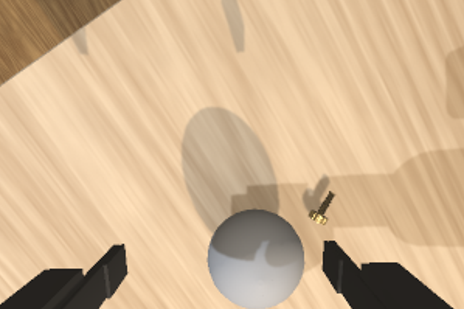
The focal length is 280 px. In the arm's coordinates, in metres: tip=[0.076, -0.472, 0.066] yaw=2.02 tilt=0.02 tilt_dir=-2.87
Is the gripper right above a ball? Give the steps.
Ball: at (255, 258)
Spot straight below the gripper: (226, 226)
Offset right in the image ≈ 0.016 m
Offset up in the image ≈ -0.012 m
Image right, in the arm's axes = (cos(yaw), sin(yaw)) = (cos(2.02), sin(2.02)) = (-0.434, 0.901)
Image up, in the arm's axes = (-sin(yaw), cos(yaw)) = (-0.901, -0.434)
Move = offset right × image right + offset up × image up = 0.016 × (-0.434, 0.901) + (-0.012) × (-0.901, -0.434) = (0.004, 0.020) m
Goal = tip + move = (0.076, -0.472) + (0.004, 0.020) = (0.080, -0.452) m
Distance to move = √(0.004² + 0.020²) = 0.02040 m
Lined up (within 0.02 m)? 0.02040 ≥ 0.02, so no
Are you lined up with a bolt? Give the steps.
Bolt: at (320, 210)
Spot straight below the gripper: (226, 226)
Offset right in the image ≈ 0.072 m
Offset up in the image ≈ -0.001 m
Image right, in the arm's axes = (cos(yaw), sin(yaw)) = (cos(2.02), sin(2.02)) = (-0.434, 0.901)
Image up, in the arm's axes = (-sin(yaw), cos(yaw)) = (-0.901, -0.434)
Move = offset right × image right + offset up × image up = 0.072 × (-0.434, 0.901) + (-0.001) × (-0.901, -0.434) = (-0.030, 0.065) m
Goal = tip + move = (0.076, -0.472) + (-0.030, 0.065) = (0.046, -0.407) m
Distance to move = √((-0.030)² + 0.065²) = 0.072 m
Lined up (within 0.02 m)? 0.072 ≥ 0.02, so no
